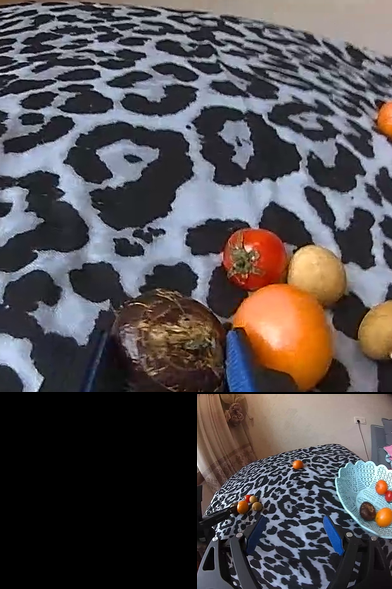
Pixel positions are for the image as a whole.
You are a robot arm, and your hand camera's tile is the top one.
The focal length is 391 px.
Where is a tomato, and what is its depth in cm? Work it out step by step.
Position in the image: (253, 258)
Endpoints: (223, 268), (285, 248)
Size in pixels = √((285 - 223)² + (268 - 248)²) = 65 px
True size ≈ 2.8 cm
Distance = focal length × true size / size in pixels = 391 × 2.8 / 65 = 16.8 cm
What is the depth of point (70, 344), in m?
0.136
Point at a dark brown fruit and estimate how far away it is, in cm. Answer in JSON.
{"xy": [169, 348], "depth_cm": 11.4}
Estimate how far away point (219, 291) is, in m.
0.163
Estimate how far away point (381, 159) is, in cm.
25.5
